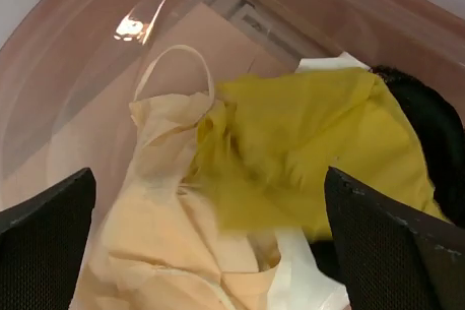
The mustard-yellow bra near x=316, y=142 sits 4.7 inches from the gripper's fingertips.
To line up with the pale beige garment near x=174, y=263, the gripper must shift left.
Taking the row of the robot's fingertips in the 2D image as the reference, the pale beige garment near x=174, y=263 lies below it.
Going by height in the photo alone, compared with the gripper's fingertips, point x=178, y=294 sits lower.
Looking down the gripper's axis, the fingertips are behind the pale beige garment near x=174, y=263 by 1.1 inches.
